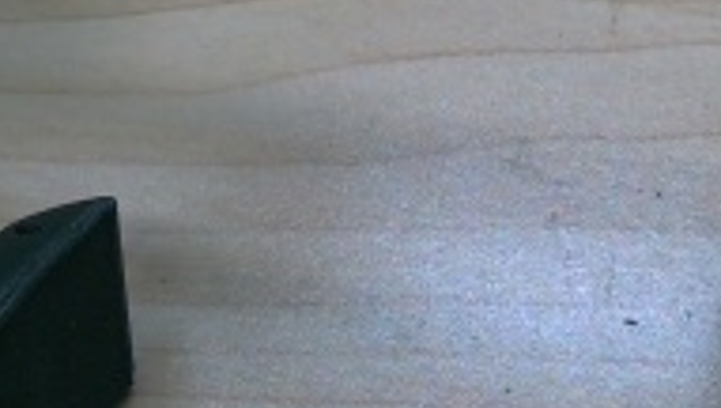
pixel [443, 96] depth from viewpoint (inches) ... 6.2
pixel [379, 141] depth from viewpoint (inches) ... 6.1
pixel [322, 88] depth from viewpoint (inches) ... 6.3
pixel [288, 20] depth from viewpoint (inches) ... 6.6
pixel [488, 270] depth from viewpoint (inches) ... 5.6
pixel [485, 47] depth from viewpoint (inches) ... 6.4
